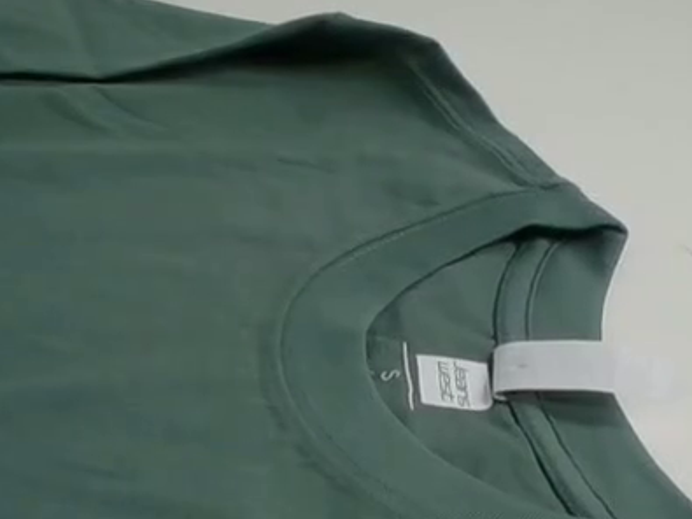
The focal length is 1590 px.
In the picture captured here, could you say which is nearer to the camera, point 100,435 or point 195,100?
point 100,435

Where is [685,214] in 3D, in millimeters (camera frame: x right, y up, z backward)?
(109, 14, -520)

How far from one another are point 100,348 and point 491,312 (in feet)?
0.366

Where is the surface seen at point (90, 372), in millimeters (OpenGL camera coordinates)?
(-65, -29, -400)

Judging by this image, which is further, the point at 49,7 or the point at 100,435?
the point at 49,7

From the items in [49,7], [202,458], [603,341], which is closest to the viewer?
[202,458]

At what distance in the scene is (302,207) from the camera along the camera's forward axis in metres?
0.483

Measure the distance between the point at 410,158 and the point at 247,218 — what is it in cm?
6.9

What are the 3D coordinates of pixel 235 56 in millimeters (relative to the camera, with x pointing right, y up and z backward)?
(-39, 71, -567)

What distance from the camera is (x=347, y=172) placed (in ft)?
1.661

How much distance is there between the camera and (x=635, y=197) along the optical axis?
0.529 meters

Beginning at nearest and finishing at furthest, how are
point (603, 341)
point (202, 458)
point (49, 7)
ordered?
1. point (202, 458)
2. point (603, 341)
3. point (49, 7)

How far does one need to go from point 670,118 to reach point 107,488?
0.301m

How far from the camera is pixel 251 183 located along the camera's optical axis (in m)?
0.493

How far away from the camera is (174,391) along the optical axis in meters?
0.398

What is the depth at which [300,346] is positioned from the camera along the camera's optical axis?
0.421 meters

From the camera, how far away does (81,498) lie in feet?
1.166

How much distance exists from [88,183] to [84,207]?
14 millimetres

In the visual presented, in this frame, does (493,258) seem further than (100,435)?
Yes

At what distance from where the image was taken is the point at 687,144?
22.28 inches

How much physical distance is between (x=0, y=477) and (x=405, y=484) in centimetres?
9.4

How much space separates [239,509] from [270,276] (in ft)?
0.346

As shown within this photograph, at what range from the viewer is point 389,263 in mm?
462
